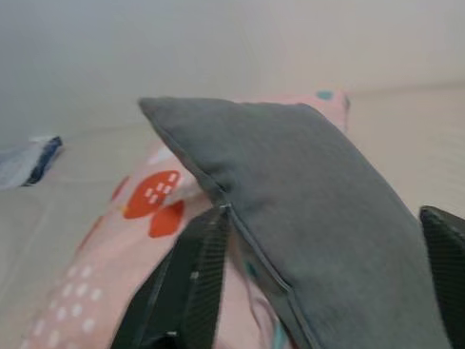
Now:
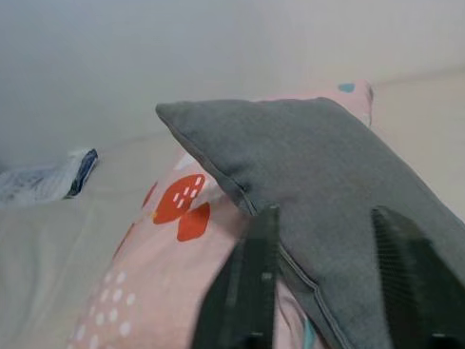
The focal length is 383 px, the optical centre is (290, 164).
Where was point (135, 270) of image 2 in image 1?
[102, 265]
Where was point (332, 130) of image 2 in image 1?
[312, 137]
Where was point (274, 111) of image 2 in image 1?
[257, 114]
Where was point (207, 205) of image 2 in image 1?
[182, 203]
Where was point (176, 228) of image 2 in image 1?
[148, 224]
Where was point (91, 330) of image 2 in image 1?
[51, 325]
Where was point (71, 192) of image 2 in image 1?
[30, 180]
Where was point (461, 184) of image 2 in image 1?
[428, 197]
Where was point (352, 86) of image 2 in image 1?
[330, 94]
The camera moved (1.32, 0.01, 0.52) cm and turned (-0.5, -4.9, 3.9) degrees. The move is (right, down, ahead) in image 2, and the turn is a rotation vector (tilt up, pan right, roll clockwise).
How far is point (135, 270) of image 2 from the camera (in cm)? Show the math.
Same point in image 1: (102, 265)
Lens distortion: small
With the camera's turn undone = (102, 265) rotated by (0.5, 4.9, -3.9) degrees = (148, 269)
Shift in x = 148 − 135 = 13 px
Pixels from centre = 148 − 290 = -142 px
Depth = (focal length × move right − pixels from centre × move ahead) ÷ shift = (383 × 1.32 − (-142) × 0.52) ÷ 13 = (505.56 − (-73.84)) ÷ 13 = 579.4 ÷ 13 = 44.6 cm
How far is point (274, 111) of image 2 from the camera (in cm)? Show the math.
Same point in image 1: (257, 114)
Lens distortion: small
With the camera's turn undone = (257, 114) rotated by (0.5, 4.9, -3.9) degrees = (286, 112)
Shift in x = 286 − 274 = 12 px
Pixels from centre = 286 − 290 = -4 px
Depth = (focal length × move right − pixels from centre × move ahead) ÷ shift = (383 × 1.32 − (-4) × 0.52) ÷ 12 = (505.56 − (-2.08)) ÷ 12 = 507.64 ÷ 12 = 42.3 cm
